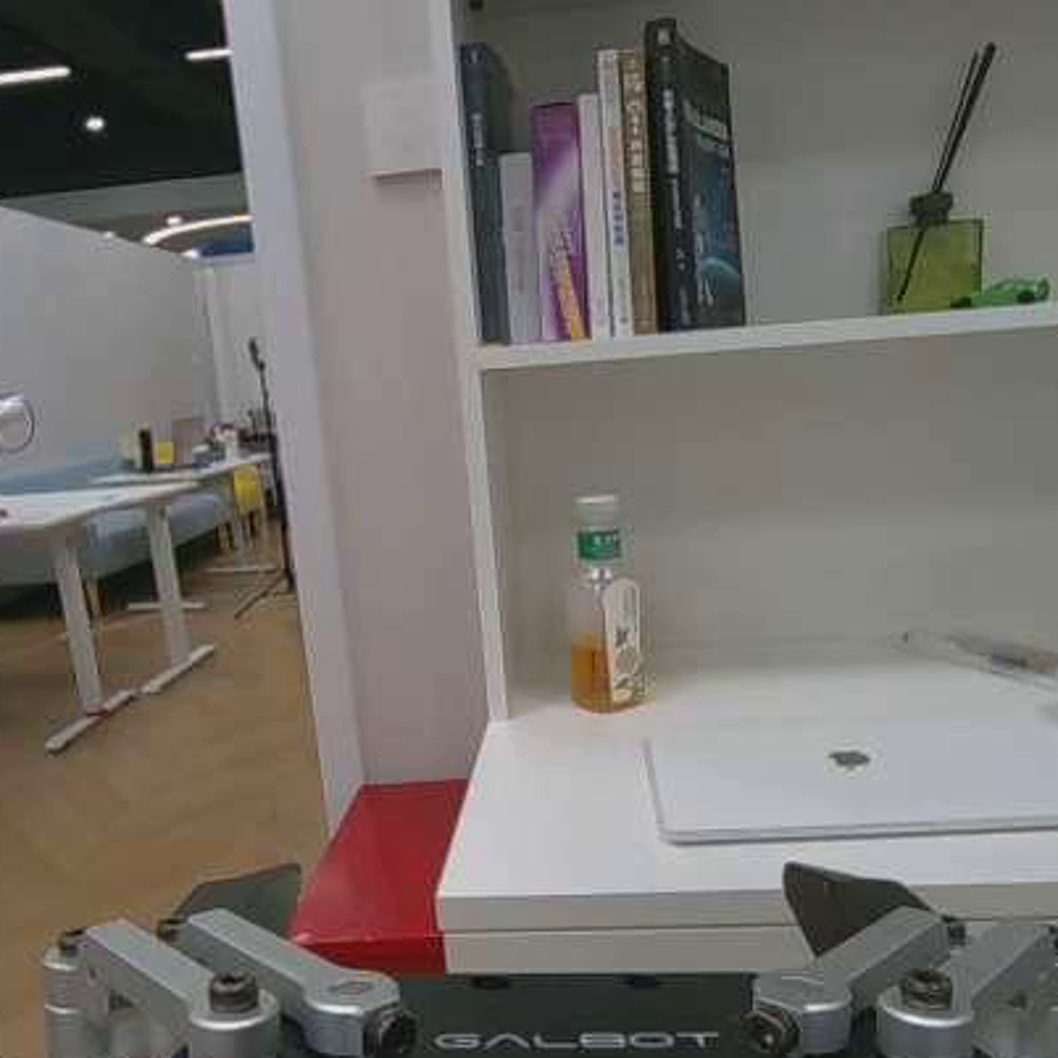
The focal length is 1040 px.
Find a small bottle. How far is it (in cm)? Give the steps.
Position in the image: (606, 656)
Endpoints: (599, 495), (609, 711)
Size in the image = sqrt((609 - 599)^2 + (711 - 495)^2) = 216 px
Physical size ≈ 19.8 cm
Depth = focal length * physical size / size in the image = 1040 * 19.8 / 216 = 95.3 cm
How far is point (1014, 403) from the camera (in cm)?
106.8
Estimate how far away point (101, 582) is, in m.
5.516
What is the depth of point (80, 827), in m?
2.650
